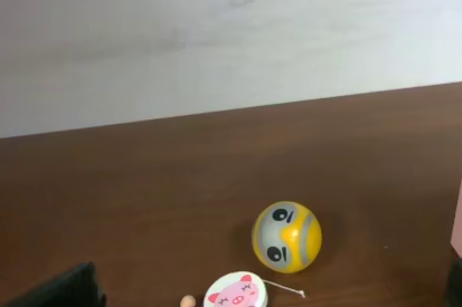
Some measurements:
To line the gripper up with the pig-faced rattle drum, it should move 3.3 cm left and 15.4 cm down.
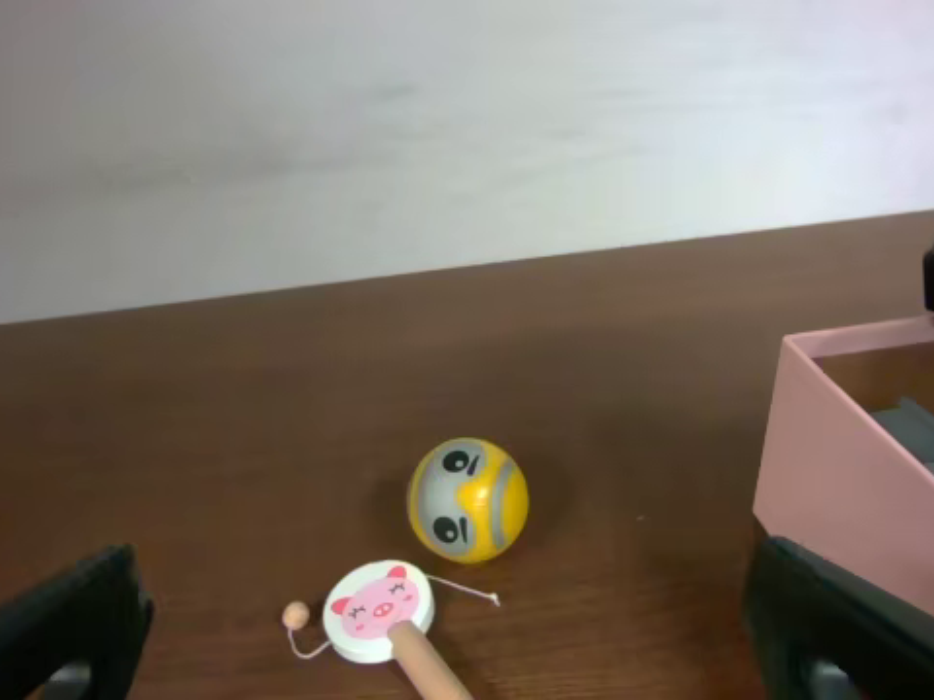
To line the gripper up with the pig-faced rattle drum, it should move 3.3 cm left and 15.4 cm down.
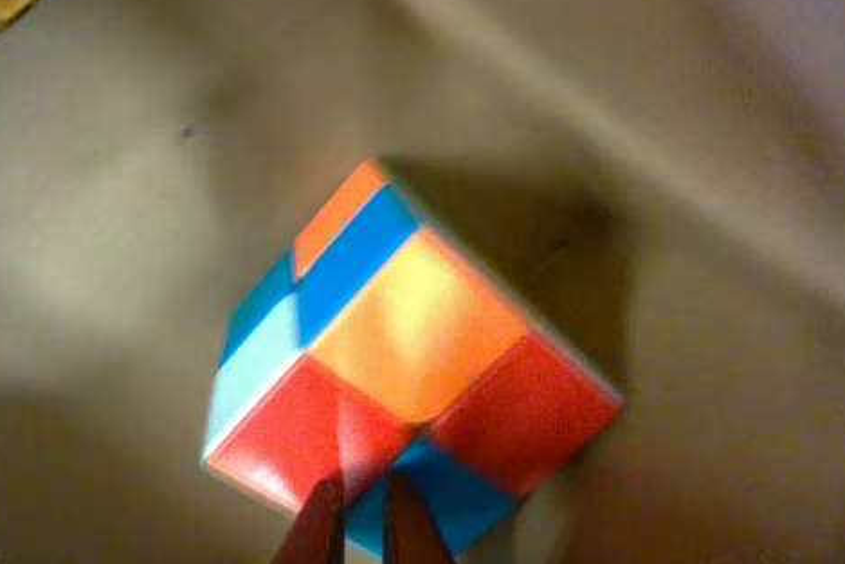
To line the gripper up with the colour cube, it should move 0.7 cm right and 2.5 cm up.
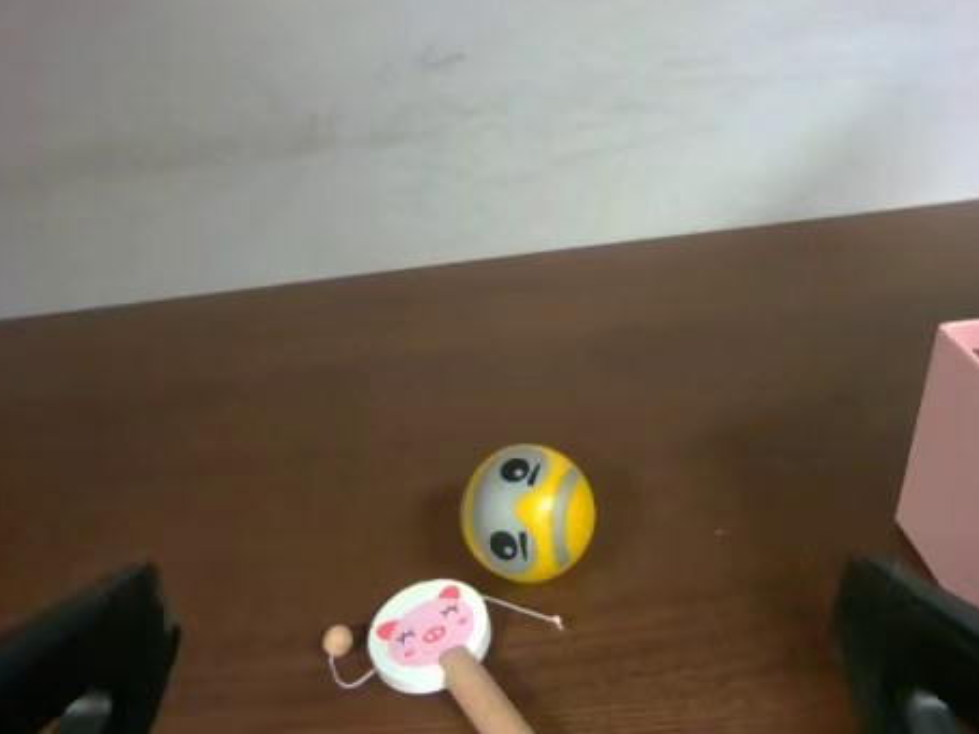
To line the gripper up with the wooden handle, it should move 1.2 cm left and 15.3 cm down.
